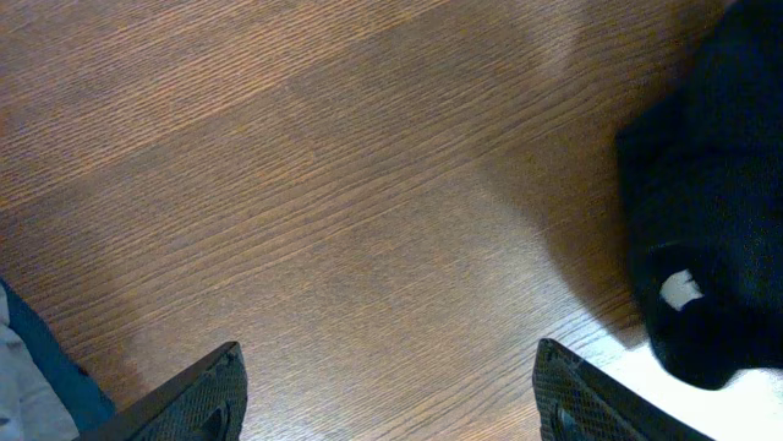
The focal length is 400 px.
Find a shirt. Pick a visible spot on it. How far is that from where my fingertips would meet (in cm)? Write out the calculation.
Where the fingertips would meet: at (388, 362), depth ≈ 9.5 cm
Shirt: at (717, 184), depth ≈ 24.4 cm
Ahead = object depth − fingertip depth = 24.4 − 9.5 = 14.9 cm
Right of the fingertips ≈ 20.3 cm
Down from the fingertips ≈ -5.7 cm
Distance = √(ahead² + right² + down²) = √(14.9² + 20.3² + (-5.7)²) = 25.8 cm
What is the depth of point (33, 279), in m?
0.251
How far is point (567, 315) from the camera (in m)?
0.290
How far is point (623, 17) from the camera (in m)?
0.266
